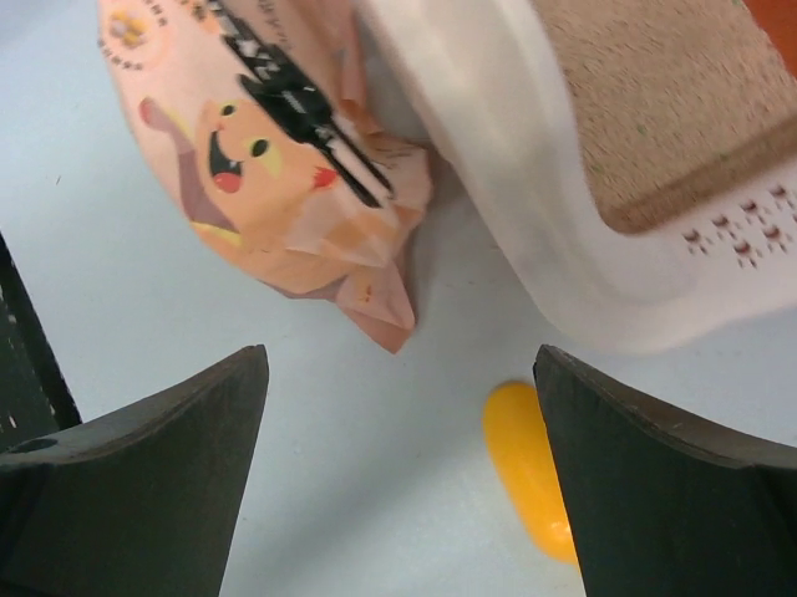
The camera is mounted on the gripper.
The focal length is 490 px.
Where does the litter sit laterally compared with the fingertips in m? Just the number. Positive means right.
+0.172
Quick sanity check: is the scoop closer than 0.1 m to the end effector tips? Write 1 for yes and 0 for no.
0
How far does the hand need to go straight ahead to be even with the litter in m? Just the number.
0.241
